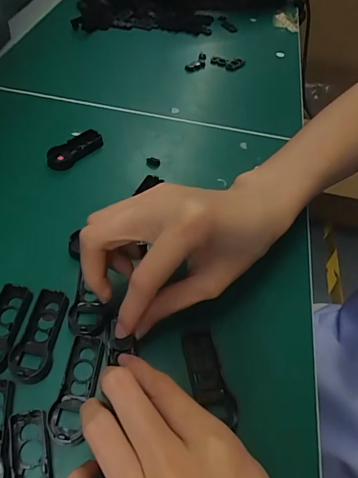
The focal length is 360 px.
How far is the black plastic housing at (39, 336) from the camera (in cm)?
21.7
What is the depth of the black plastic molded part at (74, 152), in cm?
32.2
